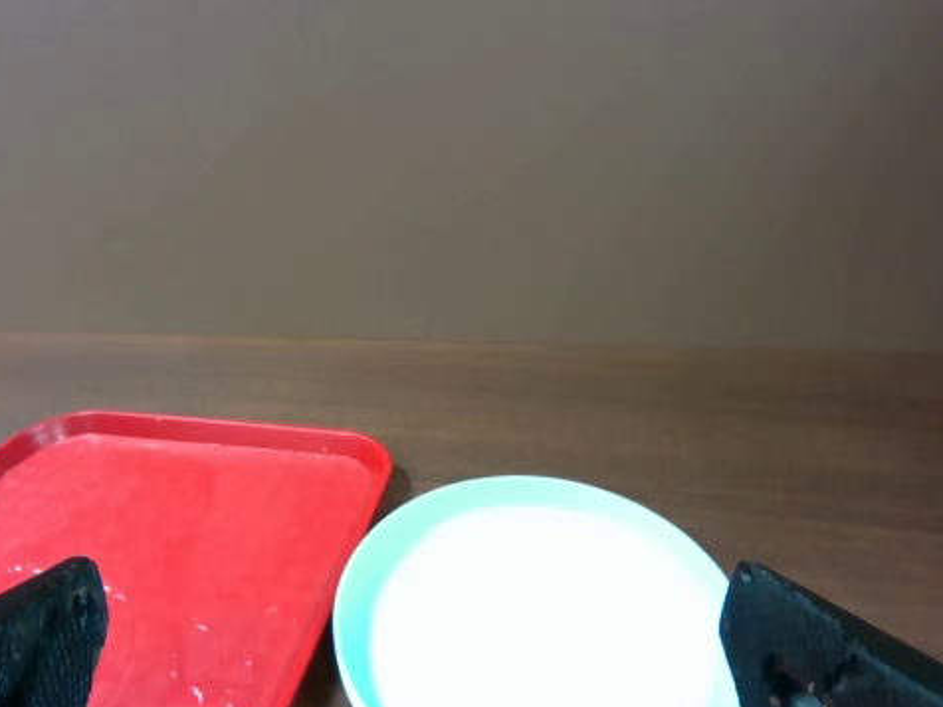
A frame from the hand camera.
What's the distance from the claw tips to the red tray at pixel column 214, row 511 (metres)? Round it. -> 0.34 metres from the fingertips.
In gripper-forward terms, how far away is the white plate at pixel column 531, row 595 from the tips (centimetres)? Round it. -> Something like 17 centimetres.
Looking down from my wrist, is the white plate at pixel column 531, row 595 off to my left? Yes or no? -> no
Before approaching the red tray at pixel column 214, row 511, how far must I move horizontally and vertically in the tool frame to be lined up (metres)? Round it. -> You'd move 0.13 metres left and 0.19 metres down.
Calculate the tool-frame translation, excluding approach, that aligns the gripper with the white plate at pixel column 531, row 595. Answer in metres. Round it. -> You'd move 0.06 metres right and 0.17 metres down.
